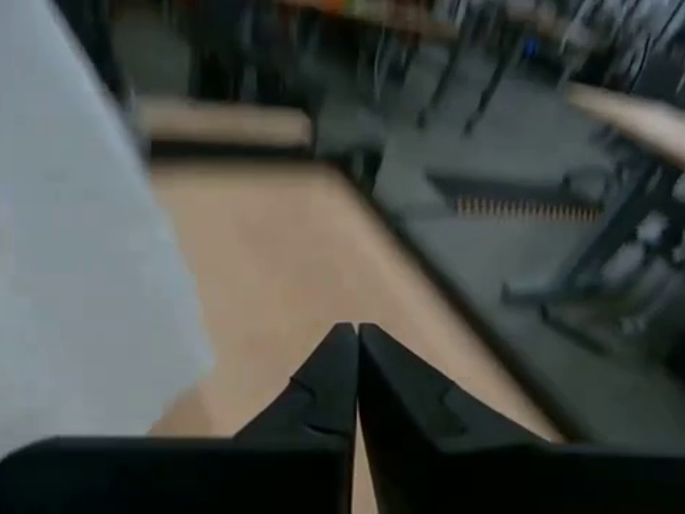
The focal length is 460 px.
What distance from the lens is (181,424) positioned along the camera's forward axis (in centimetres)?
33.2

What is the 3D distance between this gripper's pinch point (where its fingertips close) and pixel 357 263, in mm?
453

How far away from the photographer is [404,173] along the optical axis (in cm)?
276.5

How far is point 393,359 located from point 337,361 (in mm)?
10

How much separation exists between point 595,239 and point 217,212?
1.884 meters

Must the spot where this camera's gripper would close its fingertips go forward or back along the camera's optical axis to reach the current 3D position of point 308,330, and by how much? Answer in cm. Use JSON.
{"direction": "forward", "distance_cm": 33.9}

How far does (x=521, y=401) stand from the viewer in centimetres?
46.5

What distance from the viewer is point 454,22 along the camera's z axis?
3.208m

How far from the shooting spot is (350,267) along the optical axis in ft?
1.801

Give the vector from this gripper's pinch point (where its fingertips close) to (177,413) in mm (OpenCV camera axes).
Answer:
(-127, 98, 229)

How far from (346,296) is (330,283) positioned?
24 millimetres

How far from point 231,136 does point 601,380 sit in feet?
5.784

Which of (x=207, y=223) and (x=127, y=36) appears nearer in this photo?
(x=207, y=223)

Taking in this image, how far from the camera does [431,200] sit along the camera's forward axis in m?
2.604

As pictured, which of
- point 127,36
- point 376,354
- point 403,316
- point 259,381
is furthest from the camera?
point 127,36

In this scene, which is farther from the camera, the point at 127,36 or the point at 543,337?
the point at 127,36

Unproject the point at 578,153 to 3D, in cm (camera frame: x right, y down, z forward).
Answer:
(201.1, -88.4, 409.1)

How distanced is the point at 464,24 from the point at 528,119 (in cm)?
161.0

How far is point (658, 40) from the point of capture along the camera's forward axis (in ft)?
12.346

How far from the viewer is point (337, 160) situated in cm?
73.1

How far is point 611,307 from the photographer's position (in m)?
2.236

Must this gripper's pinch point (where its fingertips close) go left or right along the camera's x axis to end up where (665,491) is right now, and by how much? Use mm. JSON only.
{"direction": "right", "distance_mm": 22}

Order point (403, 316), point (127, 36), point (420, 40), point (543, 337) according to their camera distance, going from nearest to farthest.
point (403, 316)
point (543, 337)
point (127, 36)
point (420, 40)

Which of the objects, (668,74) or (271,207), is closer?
(271,207)

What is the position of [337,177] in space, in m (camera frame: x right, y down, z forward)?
(-0.009, -0.122, 0.720)

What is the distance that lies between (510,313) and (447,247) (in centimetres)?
43.3

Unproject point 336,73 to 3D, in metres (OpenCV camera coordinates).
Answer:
(-0.058, -1.490, 3.773)
